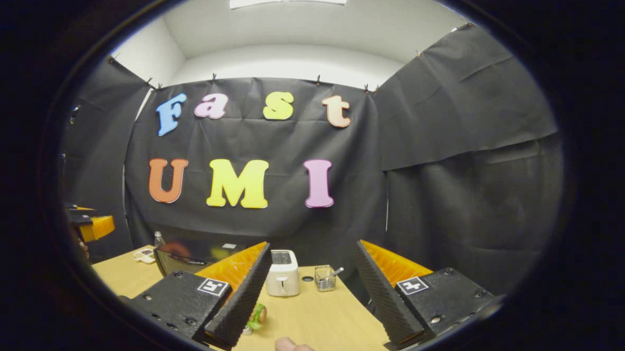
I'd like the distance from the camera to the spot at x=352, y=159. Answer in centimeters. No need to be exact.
105 cm
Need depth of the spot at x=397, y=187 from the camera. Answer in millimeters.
924 mm
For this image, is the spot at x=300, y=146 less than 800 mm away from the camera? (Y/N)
N
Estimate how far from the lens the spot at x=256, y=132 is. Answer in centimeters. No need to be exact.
98 cm
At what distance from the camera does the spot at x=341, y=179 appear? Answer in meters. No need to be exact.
1.01 m
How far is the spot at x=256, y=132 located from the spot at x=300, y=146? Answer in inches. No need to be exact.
12 in
